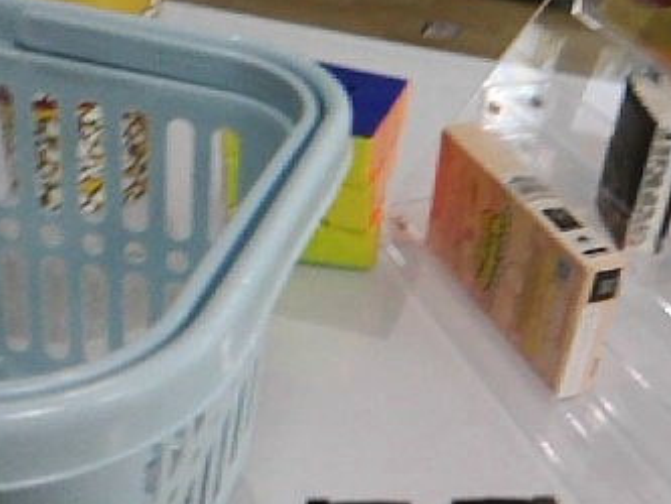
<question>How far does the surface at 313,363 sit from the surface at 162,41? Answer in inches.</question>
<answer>7.9 inches</answer>
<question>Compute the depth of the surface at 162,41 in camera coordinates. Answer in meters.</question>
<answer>0.392 meters</answer>
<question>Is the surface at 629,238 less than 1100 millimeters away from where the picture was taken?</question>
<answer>yes</answer>
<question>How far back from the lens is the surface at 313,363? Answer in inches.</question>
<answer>20.7 inches</answer>
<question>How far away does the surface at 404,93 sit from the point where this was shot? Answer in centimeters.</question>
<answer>61.4 centimeters</answer>
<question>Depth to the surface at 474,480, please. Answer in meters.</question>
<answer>0.461 meters</answer>
